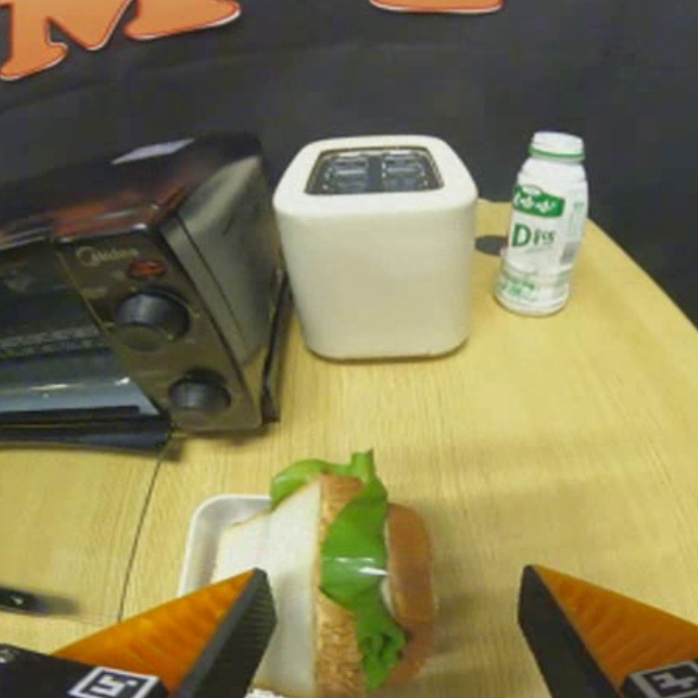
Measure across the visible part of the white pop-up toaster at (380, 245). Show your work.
Physical span ≈ 11.6 cm
Endpoints: (282, 249), (473, 243)
Span in pixels = √((473 − 282)² + (249 − 243)²) = 191 px
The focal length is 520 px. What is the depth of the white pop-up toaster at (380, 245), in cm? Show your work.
Depth = focal length × physical span ÷ span in pixels = 520 × 11.6 ÷ 191 = 31.6 cm
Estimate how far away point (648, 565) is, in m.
0.26
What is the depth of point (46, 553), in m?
0.27
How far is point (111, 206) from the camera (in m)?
0.21
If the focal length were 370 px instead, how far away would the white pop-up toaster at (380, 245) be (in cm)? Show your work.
Depth = focal length × physical span ÷ span in pixels = 370 × 11.6 ÷ 191 = 22.5 cm
